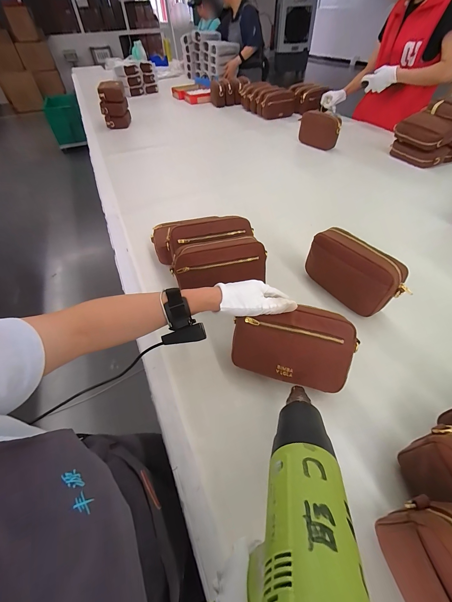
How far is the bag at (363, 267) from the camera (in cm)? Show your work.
Edge pixels: (313, 238), (409, 292)
Physical size: about 24.1 cm
Apparent size = sqrt((409 - 313)^2 + (292 - 238)^2) = 110 px
Focal length: about 250 px
Distance from the camera = focal length * physical size / apparent size = 250 * 24.1 / 110 = 54.8 cm
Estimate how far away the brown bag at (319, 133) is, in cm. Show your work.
Edge pixels: (300, 124), (339, 135)
Physical size: about 18.9 cm
Apparent size = sqrt((339 - 300)^2 + (135 - 124)^2) = 41 px
Distance from the camera = focal length * physical size / apparent size = 250 * 18.9 / 41 = 115.2 cm
